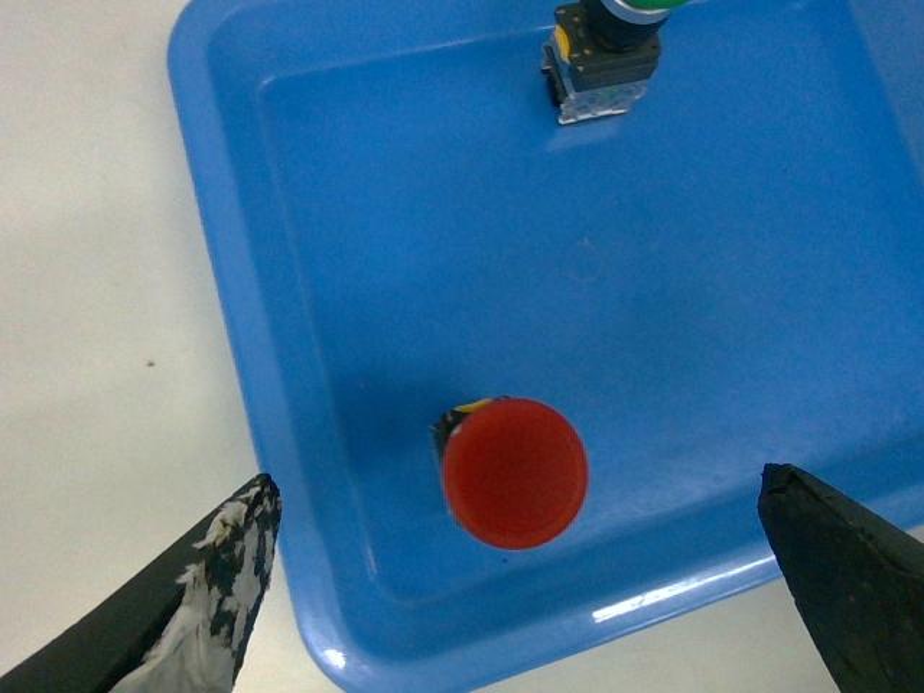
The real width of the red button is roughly 3.8 centimetres.
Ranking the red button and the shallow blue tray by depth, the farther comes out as the shallow blue tray.
